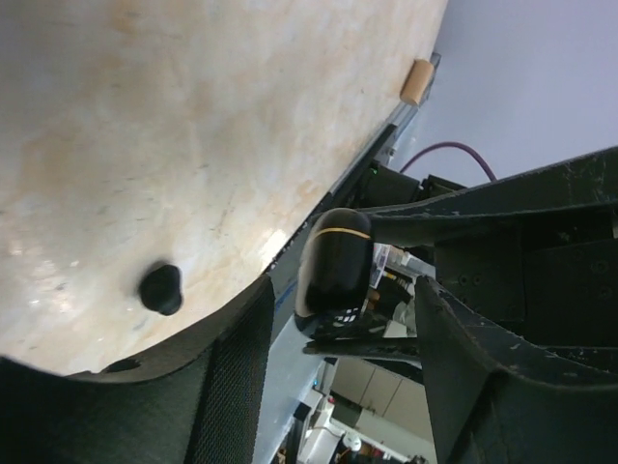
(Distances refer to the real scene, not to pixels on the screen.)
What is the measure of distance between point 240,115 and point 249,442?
14.6 cm

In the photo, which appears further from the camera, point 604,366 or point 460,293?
point 460,293

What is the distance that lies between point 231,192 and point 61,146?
0.350 ft

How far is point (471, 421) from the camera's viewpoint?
7.9cm

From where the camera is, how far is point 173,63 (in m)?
0.150

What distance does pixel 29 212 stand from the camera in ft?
0.409

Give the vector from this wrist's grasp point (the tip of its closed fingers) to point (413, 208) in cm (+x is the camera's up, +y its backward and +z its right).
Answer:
(2.9, -2.0, 3.0)

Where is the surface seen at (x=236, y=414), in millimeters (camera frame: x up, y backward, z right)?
(-40, -93, -16)

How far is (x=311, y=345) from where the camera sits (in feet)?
0.535

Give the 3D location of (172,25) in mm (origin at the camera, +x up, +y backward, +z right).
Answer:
(69, -142, -45)

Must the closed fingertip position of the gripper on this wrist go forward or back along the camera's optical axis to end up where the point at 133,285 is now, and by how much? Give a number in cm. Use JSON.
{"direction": "forward", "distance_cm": 3.5}

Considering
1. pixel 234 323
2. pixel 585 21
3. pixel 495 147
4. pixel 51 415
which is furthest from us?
pixel 495 147

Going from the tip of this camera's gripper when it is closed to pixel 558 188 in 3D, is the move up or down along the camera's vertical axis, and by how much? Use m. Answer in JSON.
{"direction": "up", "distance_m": 0.036}

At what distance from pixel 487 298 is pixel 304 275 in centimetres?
8.2

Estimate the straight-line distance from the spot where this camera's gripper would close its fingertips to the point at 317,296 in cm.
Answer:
1.9

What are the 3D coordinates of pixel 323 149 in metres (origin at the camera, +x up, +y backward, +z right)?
(0.067, -0.337, 0.013)

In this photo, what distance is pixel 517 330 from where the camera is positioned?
0.524 ft

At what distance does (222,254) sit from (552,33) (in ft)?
1.868

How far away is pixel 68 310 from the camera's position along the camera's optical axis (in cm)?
15.5

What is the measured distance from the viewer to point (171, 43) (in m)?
0.145

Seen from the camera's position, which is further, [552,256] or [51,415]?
[552,256]

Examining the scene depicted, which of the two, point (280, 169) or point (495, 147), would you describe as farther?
point (495, 147)

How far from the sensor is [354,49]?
303mm

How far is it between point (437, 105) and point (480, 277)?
59.8cm

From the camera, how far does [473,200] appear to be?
0.532ft

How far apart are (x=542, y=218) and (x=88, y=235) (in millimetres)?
167

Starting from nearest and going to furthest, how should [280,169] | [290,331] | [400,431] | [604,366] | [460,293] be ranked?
[604,366], [460,293], [280,169], [290,331], [400,431]
